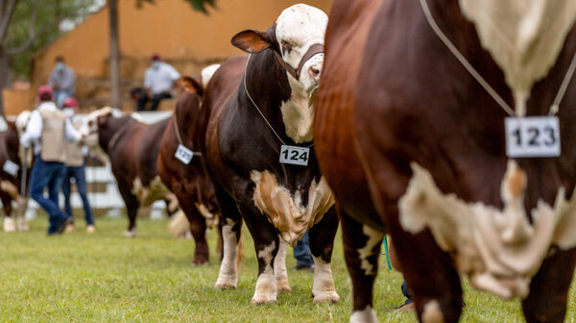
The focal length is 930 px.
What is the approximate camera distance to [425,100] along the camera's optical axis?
2764mm

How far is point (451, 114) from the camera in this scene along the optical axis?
2.73 metres

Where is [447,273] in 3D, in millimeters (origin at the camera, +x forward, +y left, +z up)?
(2906, -501, -351)

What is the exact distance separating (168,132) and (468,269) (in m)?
7.42

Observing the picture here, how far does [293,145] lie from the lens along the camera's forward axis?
19.4 ft

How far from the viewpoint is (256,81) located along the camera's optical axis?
6.08 metres

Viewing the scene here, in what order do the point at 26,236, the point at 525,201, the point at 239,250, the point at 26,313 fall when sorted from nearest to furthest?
the point at 525,201
the point at 26,313
the point at 239,250
the point at 26,236

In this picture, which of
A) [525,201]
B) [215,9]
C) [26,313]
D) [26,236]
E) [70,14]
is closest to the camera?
[525,201]

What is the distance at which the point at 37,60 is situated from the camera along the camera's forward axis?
23.4 metres

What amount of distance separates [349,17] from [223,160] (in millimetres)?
2594

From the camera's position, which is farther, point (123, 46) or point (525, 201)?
point (123, 46)

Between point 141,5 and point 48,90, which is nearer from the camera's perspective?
point 48,90

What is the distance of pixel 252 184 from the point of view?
19.8 ft

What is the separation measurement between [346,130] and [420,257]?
0.57m

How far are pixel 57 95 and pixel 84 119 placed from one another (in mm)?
5072

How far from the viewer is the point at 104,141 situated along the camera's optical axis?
14.6m

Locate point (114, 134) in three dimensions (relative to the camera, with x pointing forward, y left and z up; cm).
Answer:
(1440, 269, 43)

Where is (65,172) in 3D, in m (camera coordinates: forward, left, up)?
(14.77, 3.54, -0.18)

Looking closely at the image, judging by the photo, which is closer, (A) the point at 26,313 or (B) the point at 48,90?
(A) the point at 26,313

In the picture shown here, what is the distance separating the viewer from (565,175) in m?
2.78

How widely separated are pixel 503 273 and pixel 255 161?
3.42m

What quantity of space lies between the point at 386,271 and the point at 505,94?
18.3 ft

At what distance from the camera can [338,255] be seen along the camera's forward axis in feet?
33.0
